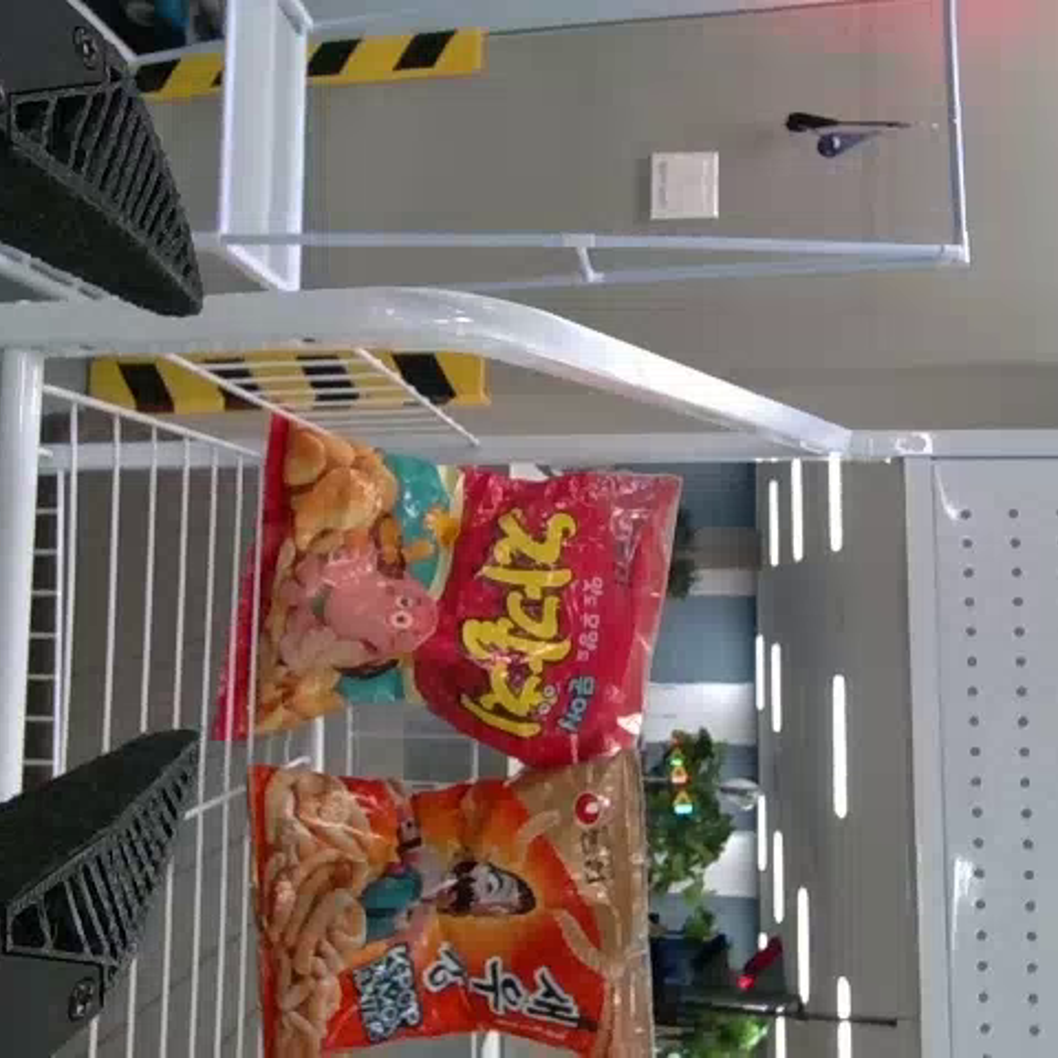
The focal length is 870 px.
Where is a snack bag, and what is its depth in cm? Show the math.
Pixel: (470, 904)
Edge pixels: (257, 918), (647, 904)
Span in the image = √((647 − 257)² + (918 − 904)²) = 390 px
Actual span ≈ 19.6 cm
Depth = focal length × actual span / span in the image = 870 × 19.6 / 390 = 43.7 cm
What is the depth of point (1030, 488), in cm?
46.8
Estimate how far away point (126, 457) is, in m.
0.53
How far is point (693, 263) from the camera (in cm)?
150.5
